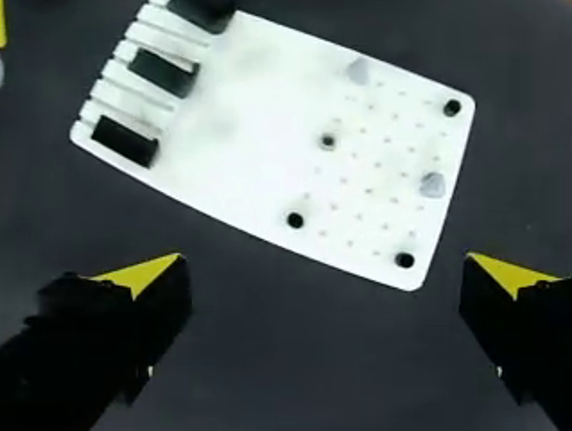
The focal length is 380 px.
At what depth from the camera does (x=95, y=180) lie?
281 millimetres

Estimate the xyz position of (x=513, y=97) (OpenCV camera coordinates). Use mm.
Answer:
(193, -93, 270)

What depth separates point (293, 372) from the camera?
26.4 centimetres

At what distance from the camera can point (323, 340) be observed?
0.27m

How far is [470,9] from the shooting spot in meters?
0.28

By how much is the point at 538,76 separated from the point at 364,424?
332 millimetres

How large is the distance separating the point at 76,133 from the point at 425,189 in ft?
0.90

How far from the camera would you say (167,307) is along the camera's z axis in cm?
9.8

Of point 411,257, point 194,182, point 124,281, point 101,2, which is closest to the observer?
point 124,281

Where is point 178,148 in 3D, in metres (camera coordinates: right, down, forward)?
(-0.081, -0.047, 0.273)

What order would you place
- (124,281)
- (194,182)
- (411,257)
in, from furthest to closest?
(194,182)
(411,257)
(124,281)

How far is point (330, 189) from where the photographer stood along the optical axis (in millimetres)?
266

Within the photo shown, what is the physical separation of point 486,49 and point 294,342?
0.29 m

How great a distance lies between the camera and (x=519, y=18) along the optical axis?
27.4 cm

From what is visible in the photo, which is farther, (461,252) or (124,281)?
(461,252)

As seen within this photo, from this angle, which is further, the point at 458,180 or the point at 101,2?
the point at 101,2

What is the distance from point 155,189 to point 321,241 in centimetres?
12.9

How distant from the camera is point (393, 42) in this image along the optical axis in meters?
0.28

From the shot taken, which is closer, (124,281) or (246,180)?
(124,281)

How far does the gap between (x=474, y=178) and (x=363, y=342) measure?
150mm

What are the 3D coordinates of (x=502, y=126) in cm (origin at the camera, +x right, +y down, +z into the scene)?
(17.7, -6.7, 26.9)

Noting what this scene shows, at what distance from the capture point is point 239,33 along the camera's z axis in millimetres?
279

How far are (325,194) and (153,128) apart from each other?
140mm
